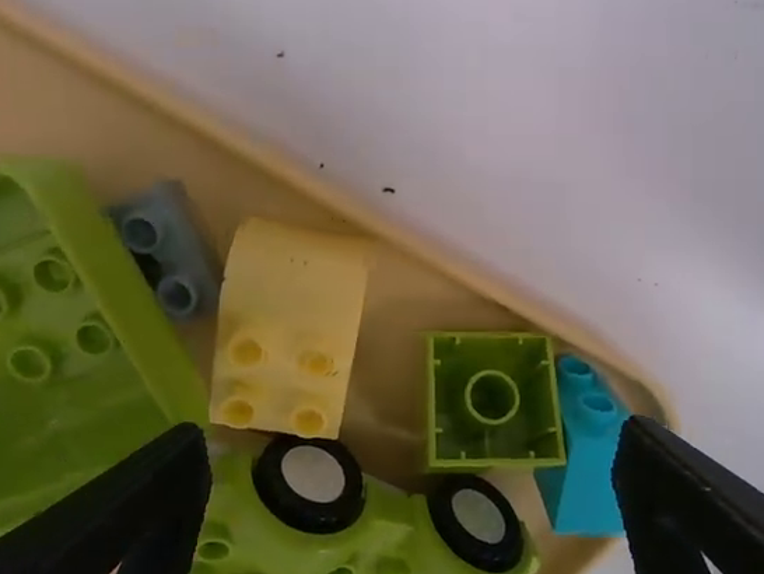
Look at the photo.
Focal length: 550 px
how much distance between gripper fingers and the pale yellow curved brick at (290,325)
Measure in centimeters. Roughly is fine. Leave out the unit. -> 4
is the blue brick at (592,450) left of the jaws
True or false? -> False
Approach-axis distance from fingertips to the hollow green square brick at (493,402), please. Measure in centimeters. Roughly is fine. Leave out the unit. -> 4
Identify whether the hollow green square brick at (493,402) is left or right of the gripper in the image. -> right
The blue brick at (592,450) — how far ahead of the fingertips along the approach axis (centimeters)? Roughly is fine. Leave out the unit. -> 2
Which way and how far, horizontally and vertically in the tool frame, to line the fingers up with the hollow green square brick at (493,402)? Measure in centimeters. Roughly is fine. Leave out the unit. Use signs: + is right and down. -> 2, 2
